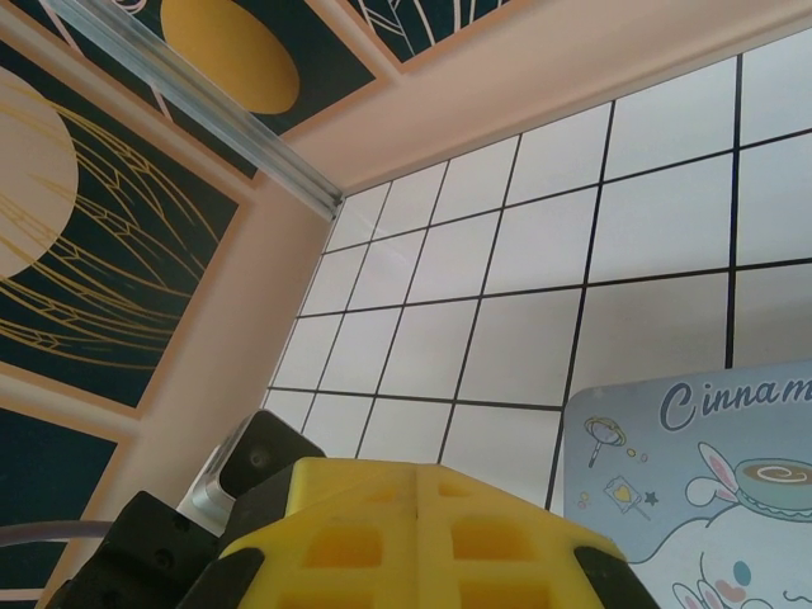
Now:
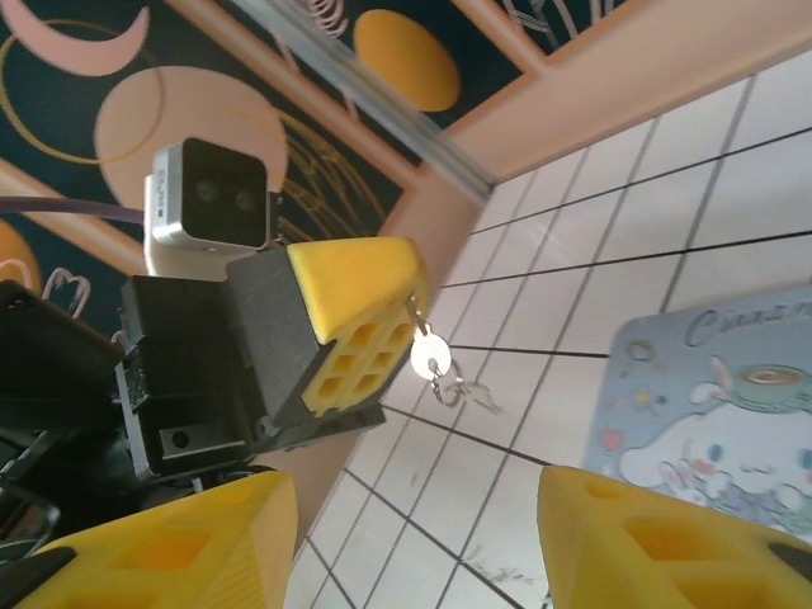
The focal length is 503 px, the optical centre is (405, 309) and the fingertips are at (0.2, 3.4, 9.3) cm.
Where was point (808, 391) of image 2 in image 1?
out of view
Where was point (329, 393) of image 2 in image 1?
out of view
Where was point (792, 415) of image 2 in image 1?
out of view
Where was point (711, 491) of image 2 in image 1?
out of view
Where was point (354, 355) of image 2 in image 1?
out of view
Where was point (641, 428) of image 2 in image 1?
[634, 535]
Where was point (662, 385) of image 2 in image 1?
[647, 478]
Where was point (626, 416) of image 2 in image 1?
[609, 519]
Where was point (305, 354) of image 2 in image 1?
out of view
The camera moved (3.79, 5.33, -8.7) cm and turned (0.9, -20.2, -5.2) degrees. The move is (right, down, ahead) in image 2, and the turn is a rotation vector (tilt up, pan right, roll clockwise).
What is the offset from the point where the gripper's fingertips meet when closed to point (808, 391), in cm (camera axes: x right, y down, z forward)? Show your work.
In image 1: out of view, so can't triangulate
Depth by eye ≈ 20.2 cm
Right of the camera ≈ 16.4 cm
Down from the camera ≈ 3.3 cm
From the fingertips = (right, down, depth) - fingertips = (16.4, 3.3, 20.2) - (0.2, 3.4, 9.3) = (16.2, -0.1, 10.9) cm
Between the fingers? no
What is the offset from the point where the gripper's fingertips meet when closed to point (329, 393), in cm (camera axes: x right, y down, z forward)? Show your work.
In image 1: out of view, so can't triangulate
Depth by eye ≈ 16.8 cm
Right of the camera = (x - centre x) · depth / focal length = (329 - 405) · 16.8 / 503 = -2.5 cm
Down from the camera = (y - centre y) · depth / focal length = (393 - 309) · 16.8 / 503 = 2.8 cm
From the fingertips = (right, down, depth) - fingertips = (-2.5, 2.8, 16.8) - (0.2, 3.4, 9.3) = (-2.7, -0.6, 7.5) cm
Between the fingers? no
